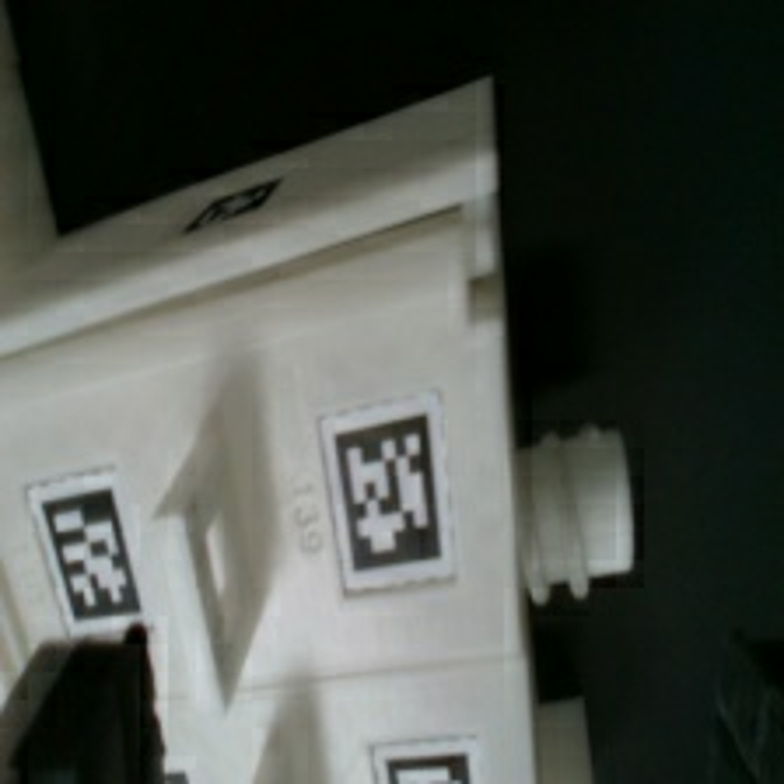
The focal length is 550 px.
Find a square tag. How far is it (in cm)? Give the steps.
Pixel: (386, 460)
Edge pixels: (334, 501), (445, 484)
Size in the image = sqrt((445 - 334)**2 + (501 - 484)**2) = 112 px
True size ~ 2.4 cm
Depth = focal length * true size / size in the image = 550 * 2.4 / 112 = 11.8 cm
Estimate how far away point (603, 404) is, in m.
0.165
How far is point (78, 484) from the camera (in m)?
0.127
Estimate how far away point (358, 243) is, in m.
0.106
